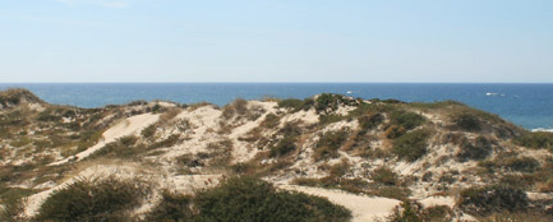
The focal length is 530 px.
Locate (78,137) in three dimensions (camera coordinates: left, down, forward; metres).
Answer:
(14.40, 1.92, 37.94)

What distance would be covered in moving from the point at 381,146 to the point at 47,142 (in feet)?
76.1

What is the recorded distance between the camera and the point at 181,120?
34659 millimetres

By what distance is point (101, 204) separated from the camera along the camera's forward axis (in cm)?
1684

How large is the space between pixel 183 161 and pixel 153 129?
8.24m

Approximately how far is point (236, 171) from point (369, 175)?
655cm

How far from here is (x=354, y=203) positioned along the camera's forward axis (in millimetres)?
16548

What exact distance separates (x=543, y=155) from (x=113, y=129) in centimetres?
2744

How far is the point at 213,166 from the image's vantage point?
26.8 m

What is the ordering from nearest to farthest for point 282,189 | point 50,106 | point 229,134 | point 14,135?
point 282,189 < point 229,134 < point 14,135 < point 50,106

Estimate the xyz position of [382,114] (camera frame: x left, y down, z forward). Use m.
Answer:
(-5.60, 0.19, 28.35)

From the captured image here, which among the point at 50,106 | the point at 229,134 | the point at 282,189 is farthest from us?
the point at 50,106

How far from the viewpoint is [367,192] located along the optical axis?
64.3 ft

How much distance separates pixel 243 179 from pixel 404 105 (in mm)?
16126

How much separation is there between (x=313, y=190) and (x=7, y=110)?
3818 centimetres

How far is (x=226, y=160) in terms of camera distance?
27.7 metres

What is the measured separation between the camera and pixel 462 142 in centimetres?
2387

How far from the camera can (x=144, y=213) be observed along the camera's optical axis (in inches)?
653

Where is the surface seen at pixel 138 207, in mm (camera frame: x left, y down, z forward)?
(4499, 3144, 16998)

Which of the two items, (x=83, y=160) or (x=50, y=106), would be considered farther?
(x=50, y=106)

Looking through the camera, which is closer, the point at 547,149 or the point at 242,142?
the point at 547,149

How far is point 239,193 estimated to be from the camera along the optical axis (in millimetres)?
16039

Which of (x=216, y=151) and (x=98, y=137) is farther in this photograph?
(x=98, y=137)
